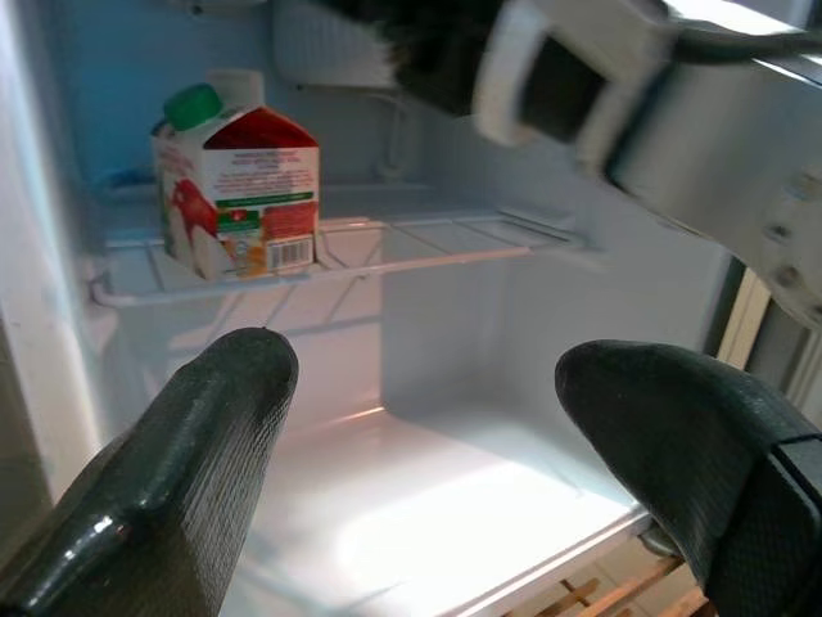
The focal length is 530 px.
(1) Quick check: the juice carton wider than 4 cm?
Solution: yes
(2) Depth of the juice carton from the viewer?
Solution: Somewhere near 27.8 cm.
